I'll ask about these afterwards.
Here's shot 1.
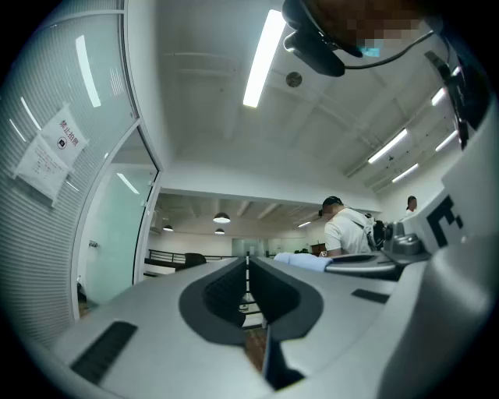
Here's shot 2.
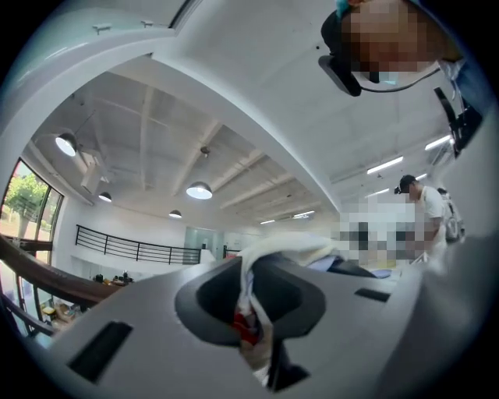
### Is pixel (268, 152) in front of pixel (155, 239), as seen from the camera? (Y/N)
Y

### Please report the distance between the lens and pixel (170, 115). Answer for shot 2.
1.93 m

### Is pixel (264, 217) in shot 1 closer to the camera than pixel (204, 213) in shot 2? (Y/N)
N

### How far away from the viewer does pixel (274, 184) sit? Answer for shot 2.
4.52 m

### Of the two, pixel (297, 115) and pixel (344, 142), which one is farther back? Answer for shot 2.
pixel (344, 142)

